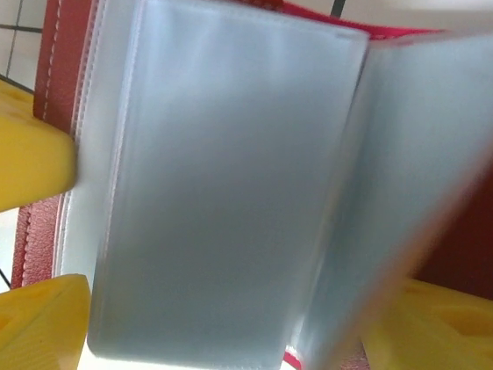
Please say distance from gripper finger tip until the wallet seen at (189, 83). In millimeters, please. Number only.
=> 55
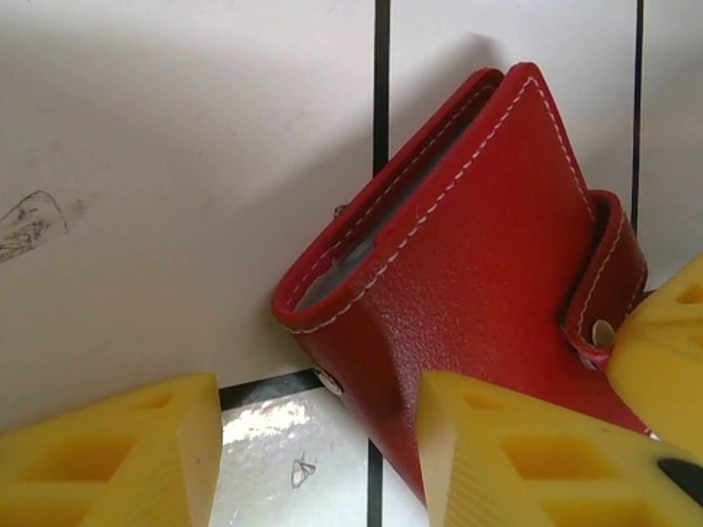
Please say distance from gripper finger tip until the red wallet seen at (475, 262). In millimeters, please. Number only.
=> 38
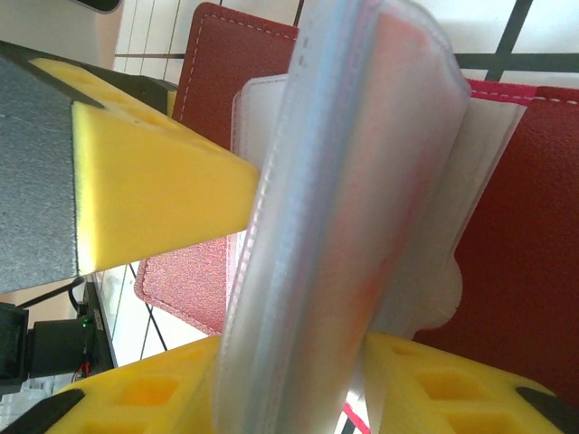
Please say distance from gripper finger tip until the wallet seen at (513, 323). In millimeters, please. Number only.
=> 51
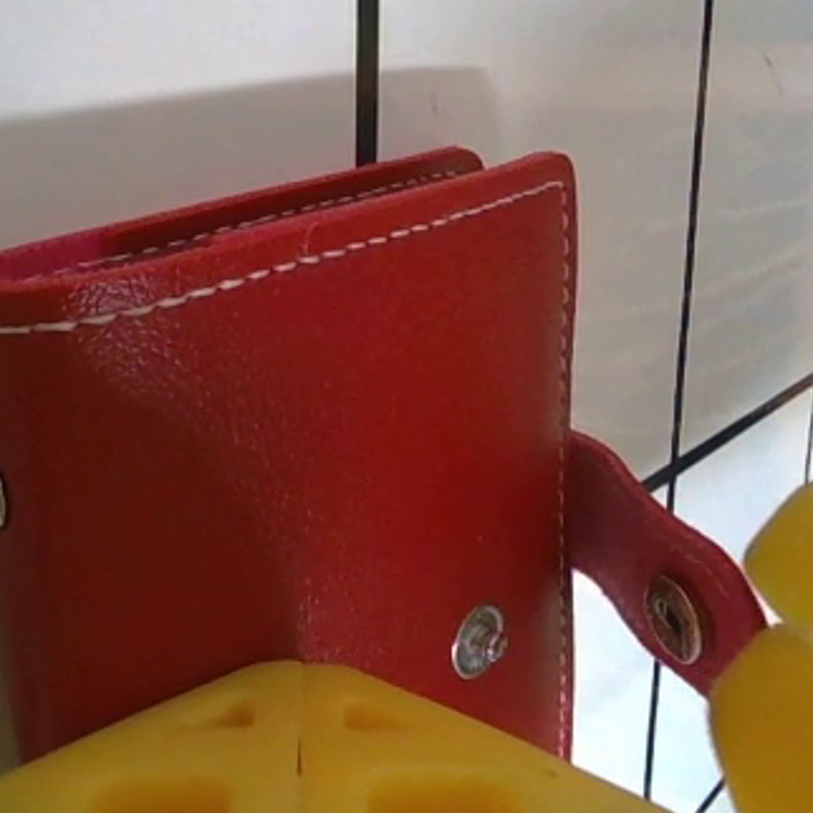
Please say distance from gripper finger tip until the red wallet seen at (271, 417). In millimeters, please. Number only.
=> 30
